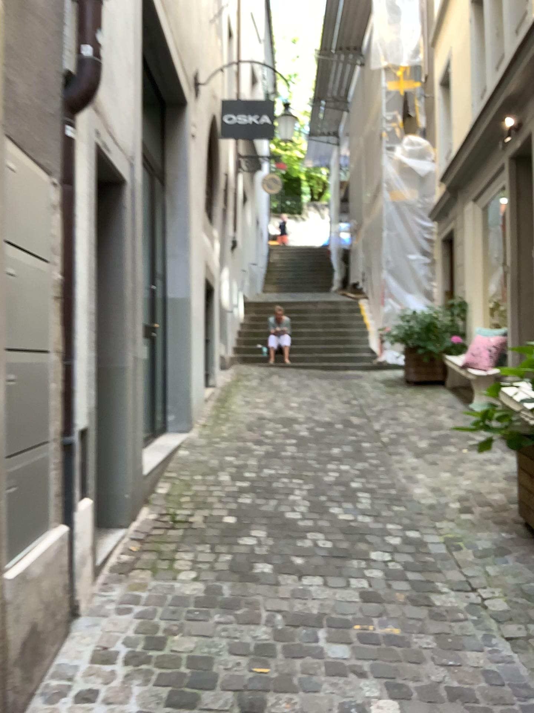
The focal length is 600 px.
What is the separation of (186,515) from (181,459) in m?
1.14

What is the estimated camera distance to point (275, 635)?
2.30 meters

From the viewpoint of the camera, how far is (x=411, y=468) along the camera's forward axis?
14.9ft

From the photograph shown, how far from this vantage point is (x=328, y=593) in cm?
264

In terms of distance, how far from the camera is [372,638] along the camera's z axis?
2303 mm

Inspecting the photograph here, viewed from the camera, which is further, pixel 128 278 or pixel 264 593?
pixel 128 278

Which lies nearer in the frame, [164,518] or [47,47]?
[47,47]

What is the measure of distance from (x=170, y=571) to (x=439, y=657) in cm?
125

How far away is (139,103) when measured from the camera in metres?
3.61

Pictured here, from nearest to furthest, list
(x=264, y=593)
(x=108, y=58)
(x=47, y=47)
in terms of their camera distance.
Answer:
(x=47, y=47), (x=264, y=593), (x=108, y=58)

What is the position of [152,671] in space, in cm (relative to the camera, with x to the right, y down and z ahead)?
(-39, 108, 204)

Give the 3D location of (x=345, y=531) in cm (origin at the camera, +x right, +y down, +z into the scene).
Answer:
(43, 99, 334)

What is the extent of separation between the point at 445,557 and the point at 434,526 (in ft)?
1.33

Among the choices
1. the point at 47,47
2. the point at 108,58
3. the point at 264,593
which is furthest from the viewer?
the point at 108,58

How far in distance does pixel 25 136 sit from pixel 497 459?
13.0 ft

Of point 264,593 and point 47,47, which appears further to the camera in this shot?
point 264,593

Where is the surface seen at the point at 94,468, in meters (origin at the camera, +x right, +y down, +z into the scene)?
(-0.95, 0.62, 3.26)

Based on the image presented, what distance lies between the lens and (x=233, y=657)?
214 cm

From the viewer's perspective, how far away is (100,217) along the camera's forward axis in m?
3.37

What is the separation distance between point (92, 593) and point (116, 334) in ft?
4.74

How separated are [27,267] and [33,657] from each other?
4.07 feet

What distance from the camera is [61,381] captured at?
2.26 metres

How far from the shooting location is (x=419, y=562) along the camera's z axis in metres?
2.97
